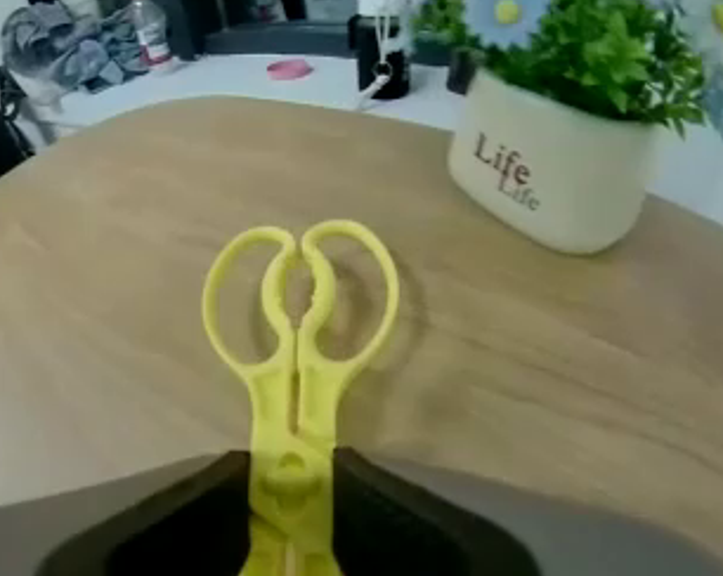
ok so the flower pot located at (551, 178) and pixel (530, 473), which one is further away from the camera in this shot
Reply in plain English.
Ranking the flower pot located at (551, 178) and pixel (530, 473) by depth, the farther comes out as the flower pot located at (551, 178).
